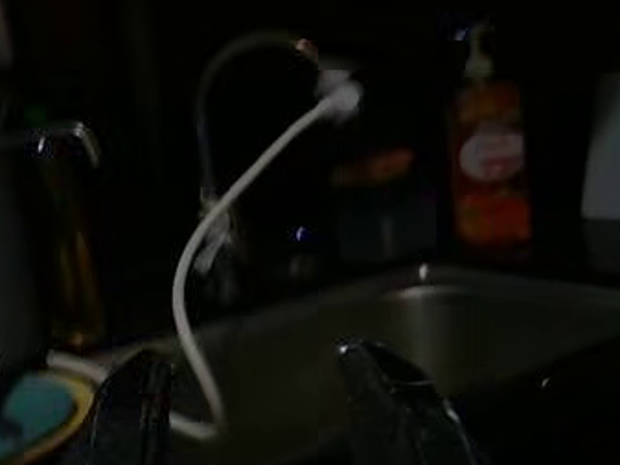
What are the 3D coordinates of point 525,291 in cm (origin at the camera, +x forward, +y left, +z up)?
(88.9, -24.1, -6.7)

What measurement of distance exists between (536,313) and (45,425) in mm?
571

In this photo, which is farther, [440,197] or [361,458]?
[440,197]

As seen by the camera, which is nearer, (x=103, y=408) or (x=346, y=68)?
(x=103, y=408)

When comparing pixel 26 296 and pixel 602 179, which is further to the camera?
pixel 602 179

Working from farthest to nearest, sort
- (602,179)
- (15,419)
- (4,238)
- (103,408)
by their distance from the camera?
(602,179), (4,238), (15,419), (103,408)

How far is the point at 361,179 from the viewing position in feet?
3.310

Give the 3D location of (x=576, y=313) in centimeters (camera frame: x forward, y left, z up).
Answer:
(83.8, -28.1, -8.7)

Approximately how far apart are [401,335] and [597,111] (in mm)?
424

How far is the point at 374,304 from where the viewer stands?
38.05 inches

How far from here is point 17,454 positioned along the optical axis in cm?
45.1

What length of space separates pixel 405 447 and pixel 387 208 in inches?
37.08

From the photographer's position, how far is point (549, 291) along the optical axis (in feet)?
2.845

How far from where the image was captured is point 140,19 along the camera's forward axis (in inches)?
35.65

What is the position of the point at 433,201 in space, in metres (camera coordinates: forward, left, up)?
(1.075, -0.166, 0.044)

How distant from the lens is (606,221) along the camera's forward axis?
1067 mm

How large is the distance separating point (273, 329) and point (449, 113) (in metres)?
0.366

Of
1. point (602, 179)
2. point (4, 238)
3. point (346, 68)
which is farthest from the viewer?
point (602, 179)

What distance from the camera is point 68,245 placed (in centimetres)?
79.5

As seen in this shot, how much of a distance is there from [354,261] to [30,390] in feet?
1.800

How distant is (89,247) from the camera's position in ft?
2.669

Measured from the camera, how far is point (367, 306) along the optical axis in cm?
96.2

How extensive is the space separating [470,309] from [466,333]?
30 mm
